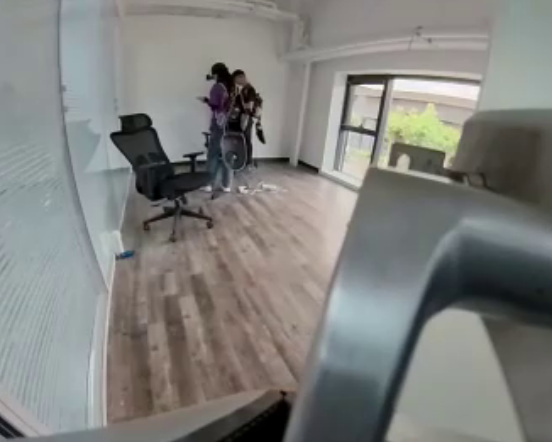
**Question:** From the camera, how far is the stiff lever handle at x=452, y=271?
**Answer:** ~0.07 m

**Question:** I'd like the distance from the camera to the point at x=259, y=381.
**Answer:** ~0.99 m

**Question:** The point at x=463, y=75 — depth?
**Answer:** ~2.34 m

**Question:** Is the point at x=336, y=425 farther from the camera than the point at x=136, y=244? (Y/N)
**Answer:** N

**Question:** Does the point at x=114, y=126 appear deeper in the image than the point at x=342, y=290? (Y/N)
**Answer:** Y

